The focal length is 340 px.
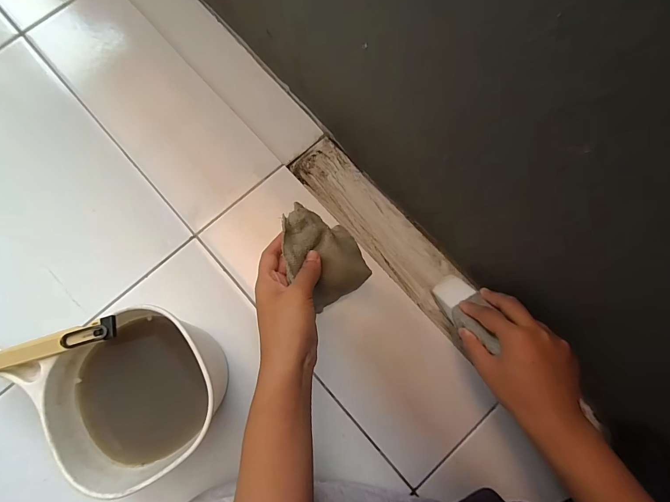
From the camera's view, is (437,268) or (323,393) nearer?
(323,393)

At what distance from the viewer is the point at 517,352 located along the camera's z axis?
1.050 feet

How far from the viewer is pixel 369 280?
0.475 meters

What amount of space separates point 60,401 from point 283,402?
215mm

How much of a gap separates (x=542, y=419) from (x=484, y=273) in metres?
0.179

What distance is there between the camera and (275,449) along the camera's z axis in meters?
0.257

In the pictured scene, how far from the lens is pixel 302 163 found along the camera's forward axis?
47.9 centimetres

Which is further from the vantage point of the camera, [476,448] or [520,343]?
[476,448]

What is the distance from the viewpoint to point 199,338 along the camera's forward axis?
392mm

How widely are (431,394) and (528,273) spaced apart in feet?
0.616

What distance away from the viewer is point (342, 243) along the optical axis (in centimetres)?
35.1

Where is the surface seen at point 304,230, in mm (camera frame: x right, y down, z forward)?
(-30, -20, 334)

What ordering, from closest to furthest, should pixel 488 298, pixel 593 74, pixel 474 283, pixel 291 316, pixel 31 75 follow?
pixel 291 316 → pixel 593 74 → pixel 488 298 → pixel 474 283 → pixel 31 75

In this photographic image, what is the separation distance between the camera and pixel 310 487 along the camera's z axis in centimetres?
26.5

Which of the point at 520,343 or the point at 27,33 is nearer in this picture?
the point at 520,343

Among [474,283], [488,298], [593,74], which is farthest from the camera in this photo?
[474,283]

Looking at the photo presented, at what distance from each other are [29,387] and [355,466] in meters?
0.336

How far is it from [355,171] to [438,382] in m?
0.299

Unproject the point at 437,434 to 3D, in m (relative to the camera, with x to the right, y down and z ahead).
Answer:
(0.124, 0.223, 0.419)

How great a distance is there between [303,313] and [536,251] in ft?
0.896

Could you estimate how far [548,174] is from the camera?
1.177 ft

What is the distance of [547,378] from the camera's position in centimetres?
30.6

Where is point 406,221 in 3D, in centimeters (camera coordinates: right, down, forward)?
(9.6, -4.0, 46.8)
